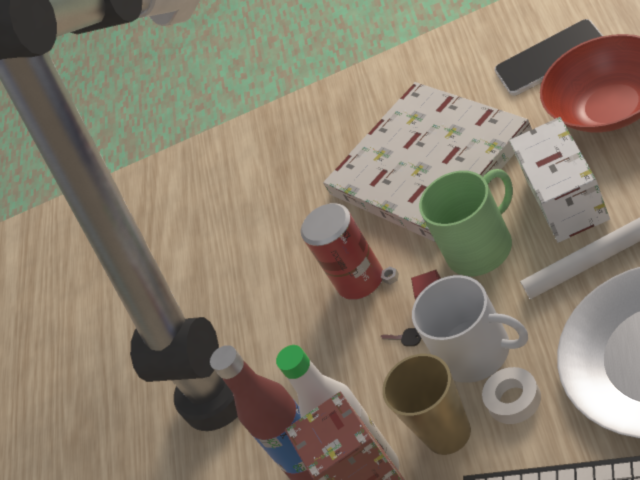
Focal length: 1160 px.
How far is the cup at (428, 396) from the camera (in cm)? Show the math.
Real span ≈ 11.7 cm
Endpoints: (396, 364), (469, 437)
Apparent span = √((469 - 396)² + (437 - 364)²) = 103 px
Depth = focal length · real span / apparent span = 1160 · 11.7 / 103 = 131.8 cm
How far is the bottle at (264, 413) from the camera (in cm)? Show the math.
Real span ≈ 5.8 cm
Endpoints: (247, 429), (288, 393)
Apparent span = √((288 - 247)² + (429 - 393)²) = 55 px
Depth = focal length · real span / apparent span = 1160 · 5.8 / 55 = 122.3 cm
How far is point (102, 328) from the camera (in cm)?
164.9
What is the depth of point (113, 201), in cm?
126.8
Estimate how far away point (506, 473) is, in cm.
122.2
